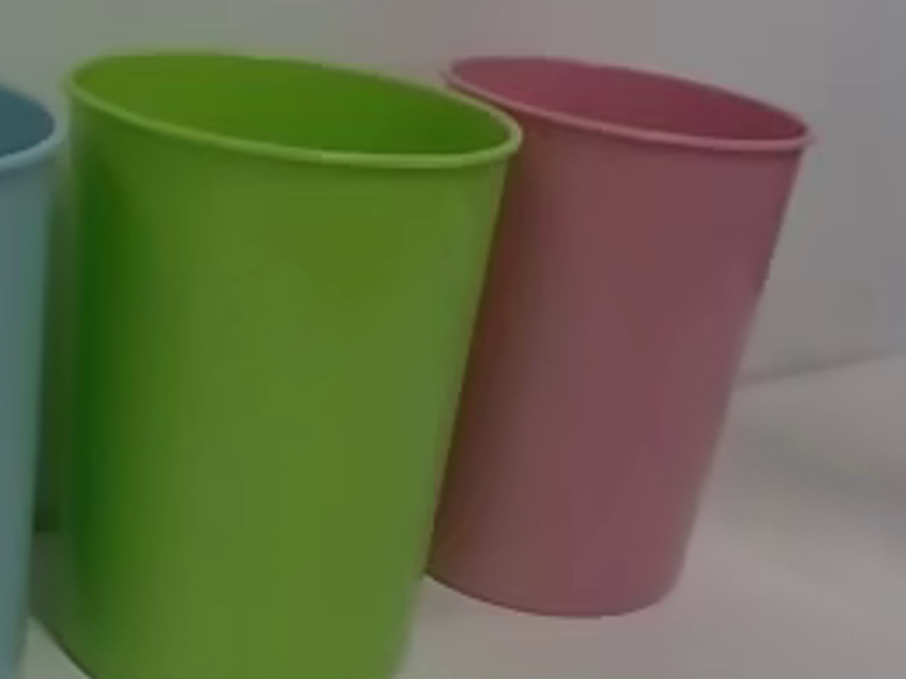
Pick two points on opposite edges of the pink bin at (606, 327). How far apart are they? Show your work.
Physical span ≈ 26.4 cm
Opposite edges: (609, 615), (629, 73)
Span in the image = √((629 - 609)² + (615 - 73)²) = 542 px
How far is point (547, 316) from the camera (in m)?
0.564
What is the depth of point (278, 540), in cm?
48.4
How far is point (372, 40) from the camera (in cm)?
64.8
